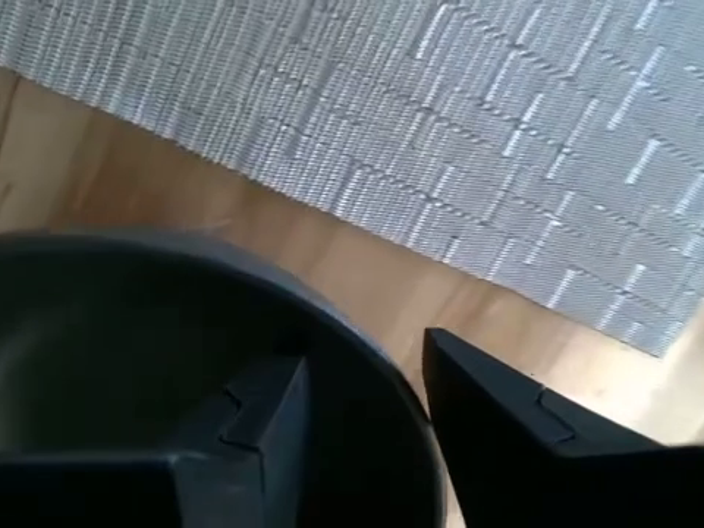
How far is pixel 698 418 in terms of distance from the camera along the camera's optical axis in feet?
0.791

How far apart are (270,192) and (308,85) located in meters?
0.034

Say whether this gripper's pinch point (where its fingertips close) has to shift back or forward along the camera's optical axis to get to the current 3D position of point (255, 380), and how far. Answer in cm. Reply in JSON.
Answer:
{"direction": "back", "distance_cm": 3.2}

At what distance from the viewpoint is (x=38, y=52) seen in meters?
0.119

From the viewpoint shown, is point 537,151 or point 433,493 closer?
point 433,493

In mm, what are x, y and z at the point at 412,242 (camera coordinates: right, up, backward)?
(21, 7, -165)

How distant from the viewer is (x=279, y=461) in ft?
0.227

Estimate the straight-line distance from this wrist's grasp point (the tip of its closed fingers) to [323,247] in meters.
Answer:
0.057

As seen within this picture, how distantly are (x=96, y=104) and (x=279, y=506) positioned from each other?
0.114m

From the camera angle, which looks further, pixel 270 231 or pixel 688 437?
pixel 688 437

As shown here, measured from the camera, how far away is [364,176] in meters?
0.153

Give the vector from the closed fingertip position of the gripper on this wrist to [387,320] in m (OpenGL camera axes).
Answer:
(0.008, -0.002, -0.067)

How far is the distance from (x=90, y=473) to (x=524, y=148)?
160 mm

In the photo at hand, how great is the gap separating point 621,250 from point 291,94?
139 mm

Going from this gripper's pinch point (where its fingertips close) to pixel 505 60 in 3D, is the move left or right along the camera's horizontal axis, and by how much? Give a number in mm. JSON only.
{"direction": "right", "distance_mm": 42}

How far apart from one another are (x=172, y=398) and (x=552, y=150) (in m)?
0.144

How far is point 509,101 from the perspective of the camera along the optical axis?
6.14 inches

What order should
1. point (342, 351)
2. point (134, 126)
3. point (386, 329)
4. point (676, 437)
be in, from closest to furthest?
point (342, 351) → point (134, 126) → point (386, 329) → point (676, 437)

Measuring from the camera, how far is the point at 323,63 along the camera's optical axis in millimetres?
138

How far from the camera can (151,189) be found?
0.139m

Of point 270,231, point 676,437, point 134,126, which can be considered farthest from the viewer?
point 676,437

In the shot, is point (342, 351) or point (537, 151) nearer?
point (342, 351)

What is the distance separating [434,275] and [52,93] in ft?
0.428

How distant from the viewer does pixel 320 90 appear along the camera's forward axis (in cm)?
14.0

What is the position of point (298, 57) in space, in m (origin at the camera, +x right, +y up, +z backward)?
(-0.015, 0.059, -0.135)

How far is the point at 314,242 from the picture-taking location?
15.7 cm

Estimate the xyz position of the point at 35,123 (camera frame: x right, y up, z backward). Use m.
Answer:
(-0.086, 0.038, -0.125)
